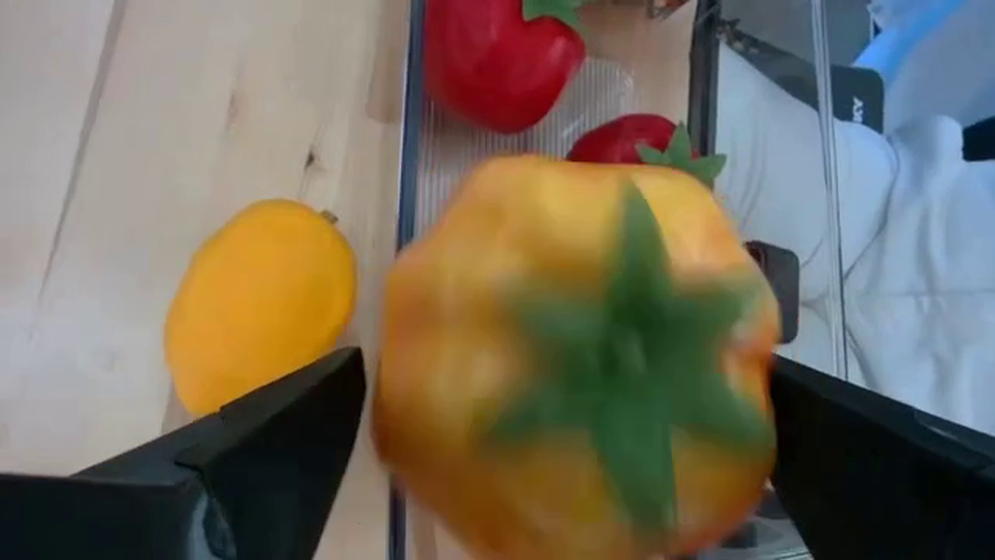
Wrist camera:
[request] How much do the fingers need to go left or right to get in line with the orange-yellow pepper at (576, 427)?
[reply] Approximately 0.2 centimeters to the right.
[request] Measure the gap from the fingertips to the glossy red toy fruit at (506, 53).
[reply] Close to 12.4 centimeters.
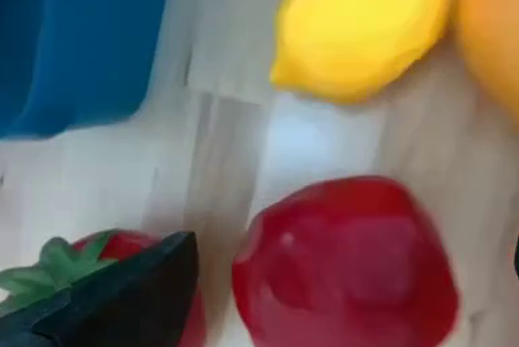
[request] How much do the fingers need to go left or right to get in line with the lemon at (361, 15)?
[reply] Approximately 0.3 centimeters to the right.
[request] Measure the gap from the fingertips to the red fruit at (347, 299).
[reply] Close to 1.4 centimeters.
